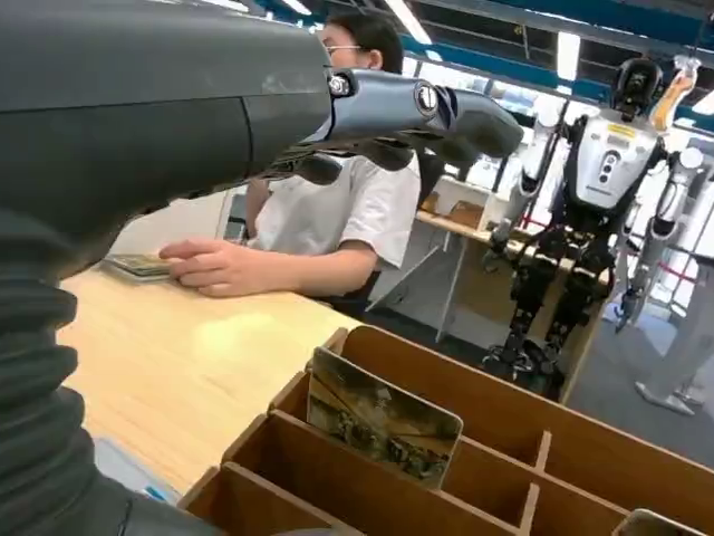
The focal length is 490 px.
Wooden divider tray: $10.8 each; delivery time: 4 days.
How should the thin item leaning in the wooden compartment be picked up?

Pinch it gently by its raised top edge and lift it straight up so it doesn't bend.

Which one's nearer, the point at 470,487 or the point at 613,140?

The point at 470,487

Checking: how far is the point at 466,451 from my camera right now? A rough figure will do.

17cm

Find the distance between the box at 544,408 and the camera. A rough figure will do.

19cm

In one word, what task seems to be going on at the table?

Sorting

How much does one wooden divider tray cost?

One wooden divider tray costs $10.8.

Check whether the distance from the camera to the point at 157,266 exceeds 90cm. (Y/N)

N

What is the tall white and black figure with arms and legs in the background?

A humanoid robot

